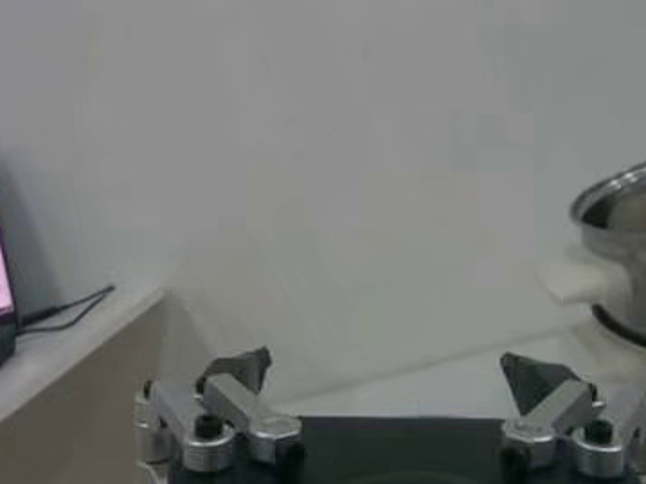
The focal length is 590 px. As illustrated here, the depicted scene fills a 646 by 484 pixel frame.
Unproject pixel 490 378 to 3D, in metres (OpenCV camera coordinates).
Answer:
(0.198, 0.161, 0.692)

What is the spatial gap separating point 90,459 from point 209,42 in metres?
0.633

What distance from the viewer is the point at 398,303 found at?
0.775 meters

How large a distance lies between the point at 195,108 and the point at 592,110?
488 millimetres

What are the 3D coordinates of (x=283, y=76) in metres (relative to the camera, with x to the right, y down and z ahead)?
(-0.048, -0.204, 0.728)

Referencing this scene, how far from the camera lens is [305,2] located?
702 millimetres

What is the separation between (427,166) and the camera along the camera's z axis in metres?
0.723

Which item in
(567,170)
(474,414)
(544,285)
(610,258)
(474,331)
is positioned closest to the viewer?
(610,258)

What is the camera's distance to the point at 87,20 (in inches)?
29.75

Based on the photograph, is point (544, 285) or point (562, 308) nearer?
point (544, 285)

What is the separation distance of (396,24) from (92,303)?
528mm

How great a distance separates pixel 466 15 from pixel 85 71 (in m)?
0.486

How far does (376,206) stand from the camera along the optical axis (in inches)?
29.44

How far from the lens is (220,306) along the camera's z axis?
2.694 feet

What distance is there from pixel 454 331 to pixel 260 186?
316 mm

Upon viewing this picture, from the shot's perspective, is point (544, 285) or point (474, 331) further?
point (474, 331)

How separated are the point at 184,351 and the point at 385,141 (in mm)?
405

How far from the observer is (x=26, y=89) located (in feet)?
2.603

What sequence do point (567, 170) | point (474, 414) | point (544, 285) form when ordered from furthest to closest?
point (567, 170) → point (474, 414) → point (544, 285)

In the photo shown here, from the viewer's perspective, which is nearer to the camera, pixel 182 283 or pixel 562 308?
pixel 562 308

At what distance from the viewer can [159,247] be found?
815 mm

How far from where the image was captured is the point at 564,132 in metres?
0.682

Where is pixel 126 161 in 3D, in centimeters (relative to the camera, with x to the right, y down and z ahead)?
(-25.6, -10.7, 79.3)
